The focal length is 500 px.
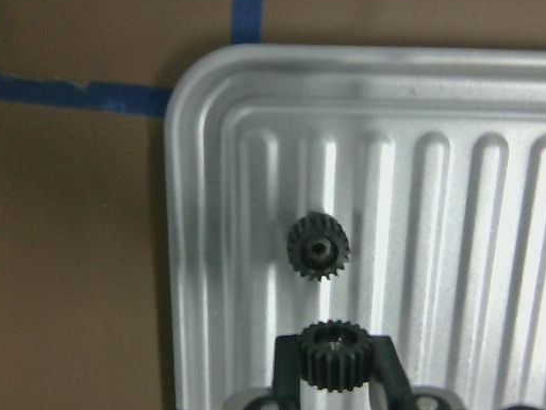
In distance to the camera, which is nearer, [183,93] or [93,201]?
[183,93]

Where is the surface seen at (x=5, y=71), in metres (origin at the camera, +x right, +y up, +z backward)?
(-0.091, 0.045, -0.172)

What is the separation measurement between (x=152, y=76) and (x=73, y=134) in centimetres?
3.5

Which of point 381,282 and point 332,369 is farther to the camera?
point 381,282

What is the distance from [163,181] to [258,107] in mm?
44

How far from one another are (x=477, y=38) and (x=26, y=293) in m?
0.188

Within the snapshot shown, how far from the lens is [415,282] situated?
0.183 meters

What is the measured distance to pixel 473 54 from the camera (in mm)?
156

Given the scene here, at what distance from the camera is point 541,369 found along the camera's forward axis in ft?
0.625

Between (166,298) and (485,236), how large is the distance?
12.1 cm

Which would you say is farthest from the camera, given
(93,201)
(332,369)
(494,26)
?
(93,201)

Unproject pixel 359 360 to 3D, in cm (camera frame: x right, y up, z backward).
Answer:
(2.4, -4.3, -13.9)

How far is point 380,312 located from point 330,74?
90mm

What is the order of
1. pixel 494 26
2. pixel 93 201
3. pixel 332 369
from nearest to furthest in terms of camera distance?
pixel 332 369, pixel 494 26, pixel 93 201

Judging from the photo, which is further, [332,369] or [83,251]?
[83,251]

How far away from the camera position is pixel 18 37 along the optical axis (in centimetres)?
16.9

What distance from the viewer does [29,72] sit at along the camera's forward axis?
0.562 ft

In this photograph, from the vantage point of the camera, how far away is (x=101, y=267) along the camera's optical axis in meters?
0.189

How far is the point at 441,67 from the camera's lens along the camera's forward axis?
0.160 metres

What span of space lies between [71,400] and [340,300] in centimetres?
11.6

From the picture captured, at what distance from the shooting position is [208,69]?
16.0 cm

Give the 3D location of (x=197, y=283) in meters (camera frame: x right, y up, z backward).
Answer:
(-0.028, -0.029, -0.185)

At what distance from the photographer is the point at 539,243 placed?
17.7cm
